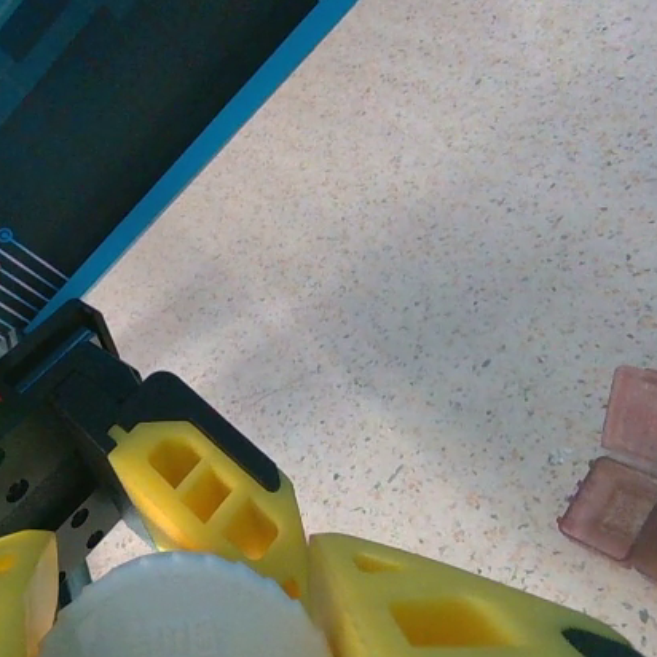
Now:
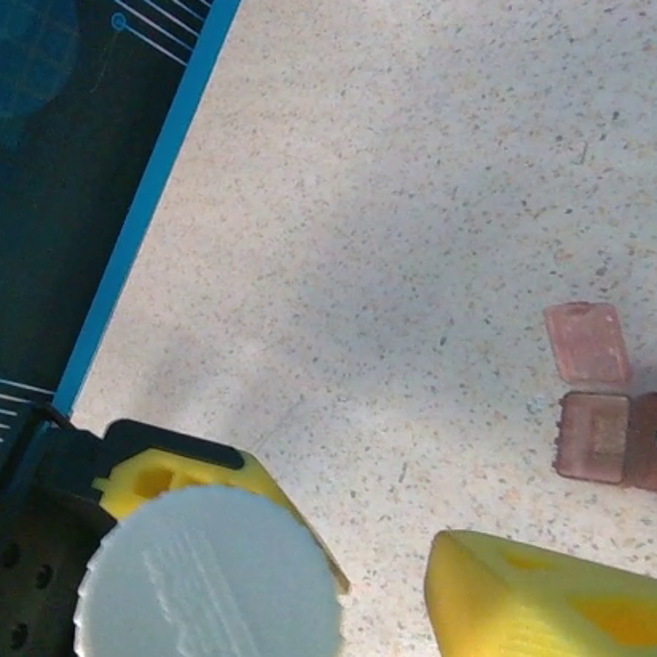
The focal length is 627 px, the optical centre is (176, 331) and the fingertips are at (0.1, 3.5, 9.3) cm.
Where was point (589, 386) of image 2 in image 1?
[628, 458]
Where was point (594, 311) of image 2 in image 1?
out of view
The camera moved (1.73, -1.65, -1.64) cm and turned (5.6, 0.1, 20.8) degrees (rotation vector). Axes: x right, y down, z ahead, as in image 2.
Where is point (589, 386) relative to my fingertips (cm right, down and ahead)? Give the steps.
In image 1: (628, 458)
Lens distortion: small
With the camera's turn undone = (628, 458) rotated by (-5.6, -0.1, -20.8) degrees = (658, 349)
Parallax in x = 658 - 589 = 69 px
Pixels from centre = 658 - 176 = 482 px
Depth = (focal length * move right - pixels from centre * move ahead) / parallax = (627 * 1.73 - 482 * (-1.64)) / 69 = (1084.71 - (-790.48)) / 69 = 1875.19 / 69 = 27.2 cm
Right of the camera ≈ 18.2 cm
Down from the camera ≈ 2.4 cm
Offset = (right, down, depth) - fingertips = (18.2, 2.4, 27.2) - (0.1, 3.5, 9.3) = (18.1, -1.1, 17.9) cm
Would the fingertips close on that exact spot? no
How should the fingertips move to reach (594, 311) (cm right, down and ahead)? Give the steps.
In image 1: out of view, so can't triangulate
Estimated depth ≈ 25.3 cm
Right of the camera ≈ 17.1 cm
Down from the camera ≈ -0.8 cm
Offset = (right, down, depth) - fingertips = (17.1, -0.8, 25.3) - (0.1, 3.5, 9.3) = (17.0, -4.3, 16.0) cm
Would the fingertips close on that exact spot? no
